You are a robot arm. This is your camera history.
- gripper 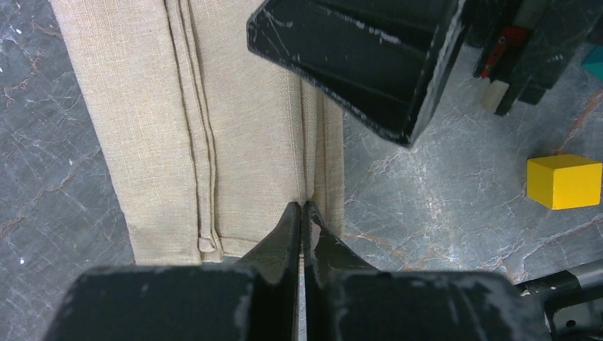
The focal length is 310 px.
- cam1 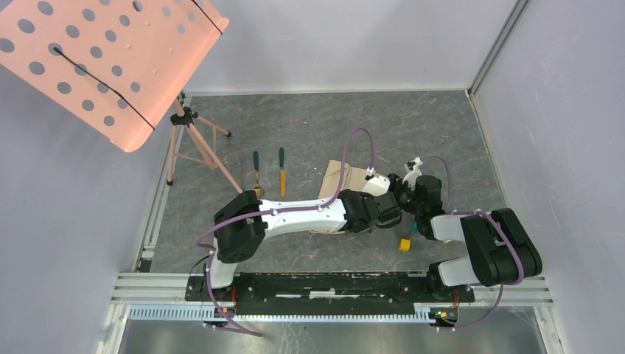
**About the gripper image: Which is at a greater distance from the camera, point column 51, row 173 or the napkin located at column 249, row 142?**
Point column 51, row 173.

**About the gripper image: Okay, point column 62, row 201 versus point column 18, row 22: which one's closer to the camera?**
Point column 18, row 22.

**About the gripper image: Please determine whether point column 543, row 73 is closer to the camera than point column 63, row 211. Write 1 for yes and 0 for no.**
1

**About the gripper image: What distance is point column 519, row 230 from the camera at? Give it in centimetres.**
21 cm.

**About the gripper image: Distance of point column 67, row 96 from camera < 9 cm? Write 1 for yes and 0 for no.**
0

